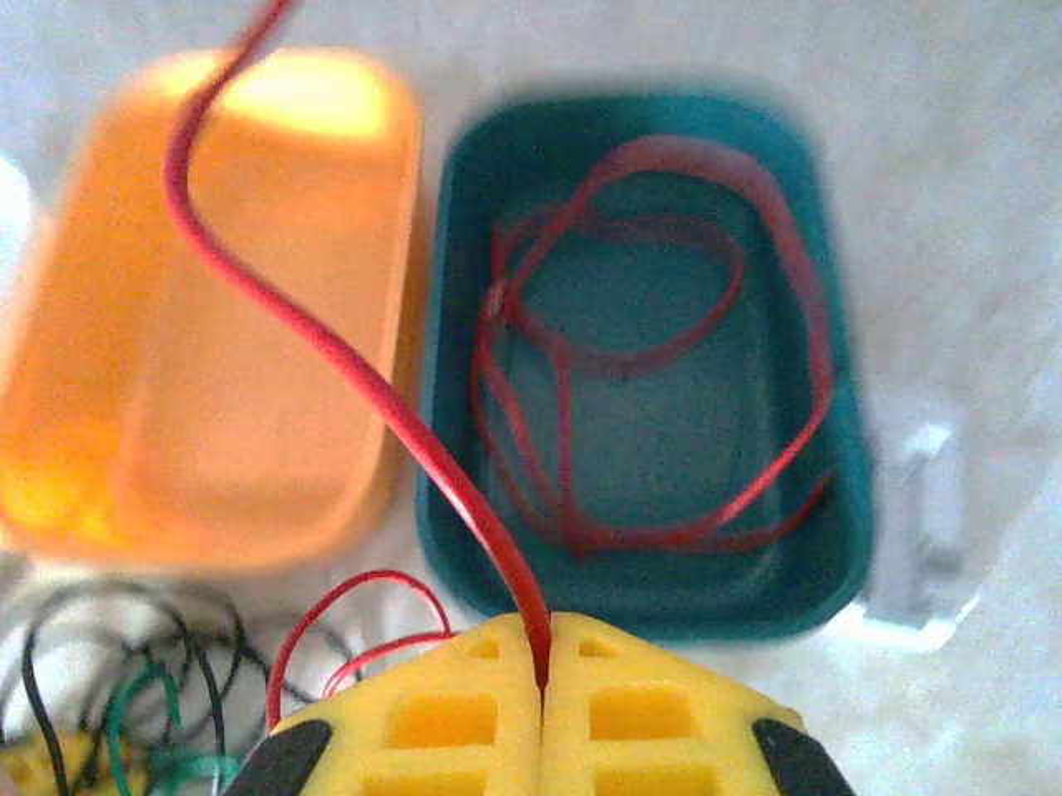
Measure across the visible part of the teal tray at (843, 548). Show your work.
Actual size: about 16.3 cm
Edge pixels: (427, 379), (853, 356)
Size in the image = sqrt((853 - 427)^2 + (379 - 356)^2) = 427 px
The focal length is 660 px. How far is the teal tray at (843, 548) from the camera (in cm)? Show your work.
Depth = focal length * actual size / size in the image = 660 * 16.3 / 427 = 25.2 cm
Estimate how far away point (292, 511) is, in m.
0.302
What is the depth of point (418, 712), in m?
0.071
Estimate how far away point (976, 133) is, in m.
0.362
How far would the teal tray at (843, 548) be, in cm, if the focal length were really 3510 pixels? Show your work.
Depth = focal length * actual size / size in the image = 3510 * 16.3 / 427 = 134.0 cm
